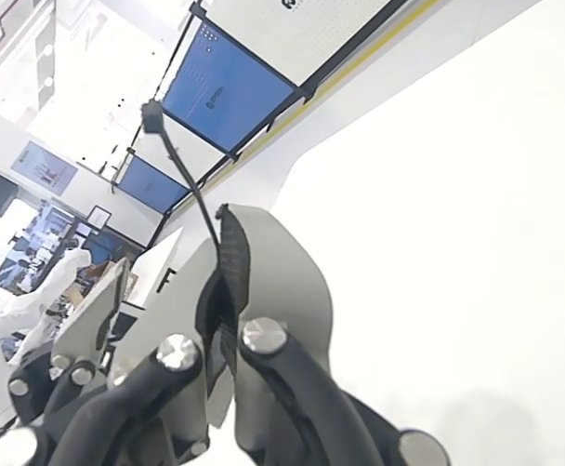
I'd like the distance from the camera to the spot at <48, 217>. (in m) Number only.
4.029
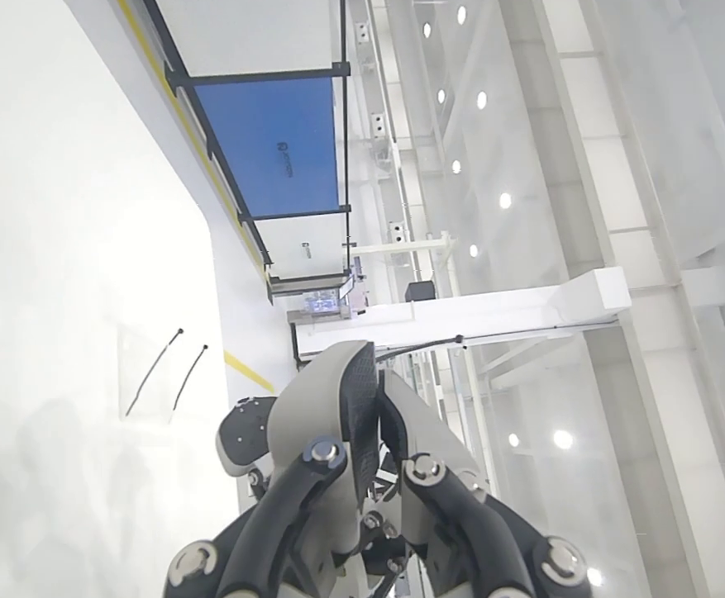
I'd like the distance from the camera to the spot at <589, 64>. (in m) Number only.
3.957
